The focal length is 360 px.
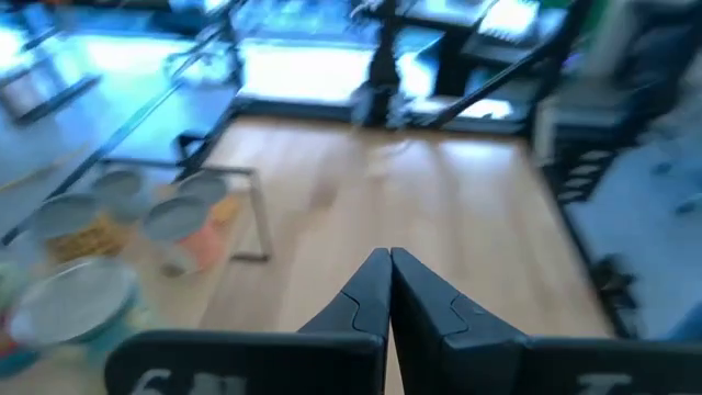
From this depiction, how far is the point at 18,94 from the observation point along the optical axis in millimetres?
2395

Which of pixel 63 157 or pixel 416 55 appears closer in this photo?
pixel 416 55

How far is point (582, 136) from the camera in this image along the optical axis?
0.85 m

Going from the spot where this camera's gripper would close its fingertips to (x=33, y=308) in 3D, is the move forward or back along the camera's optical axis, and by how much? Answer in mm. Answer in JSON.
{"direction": "forward", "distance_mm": 123}

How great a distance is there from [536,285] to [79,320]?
0.57m

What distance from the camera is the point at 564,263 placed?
58.8 centimetres

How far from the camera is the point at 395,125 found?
870mm

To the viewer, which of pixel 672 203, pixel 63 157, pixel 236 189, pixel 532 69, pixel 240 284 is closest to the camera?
pixel 236 189

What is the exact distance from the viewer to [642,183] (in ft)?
6.92

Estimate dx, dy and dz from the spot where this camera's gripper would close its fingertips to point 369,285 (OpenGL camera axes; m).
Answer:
(-0.007, 0.001, 0.033)

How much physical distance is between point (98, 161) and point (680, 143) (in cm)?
384.4

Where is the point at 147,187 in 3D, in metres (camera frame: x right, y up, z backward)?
(-0.267, 0.018, -0.456)

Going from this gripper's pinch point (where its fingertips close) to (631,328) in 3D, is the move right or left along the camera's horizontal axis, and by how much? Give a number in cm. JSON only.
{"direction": "right", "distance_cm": 38.3}

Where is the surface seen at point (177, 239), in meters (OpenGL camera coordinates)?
(-0.169, -0.037, -0.337)

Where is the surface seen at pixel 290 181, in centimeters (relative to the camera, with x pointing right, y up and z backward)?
(-12.9, 4.0, -71.9)

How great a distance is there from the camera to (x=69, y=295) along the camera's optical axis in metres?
0.24

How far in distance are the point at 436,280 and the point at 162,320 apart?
33.4cm

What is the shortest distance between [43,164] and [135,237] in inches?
91.22

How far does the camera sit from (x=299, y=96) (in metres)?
0.96

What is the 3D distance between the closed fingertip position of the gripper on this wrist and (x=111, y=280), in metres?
0.24

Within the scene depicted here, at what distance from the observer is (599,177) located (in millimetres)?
911

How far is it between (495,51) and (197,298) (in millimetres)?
1127

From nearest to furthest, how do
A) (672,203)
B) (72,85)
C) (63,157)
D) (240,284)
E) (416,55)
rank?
(240,284) → (416,55) → (672,203) → (63,157) → (72,85)

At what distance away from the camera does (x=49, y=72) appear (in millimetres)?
2610

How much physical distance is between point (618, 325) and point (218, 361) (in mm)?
637

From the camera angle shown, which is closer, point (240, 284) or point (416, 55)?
point (240, 284)

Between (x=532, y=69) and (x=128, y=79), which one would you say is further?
(x=128, y=79)
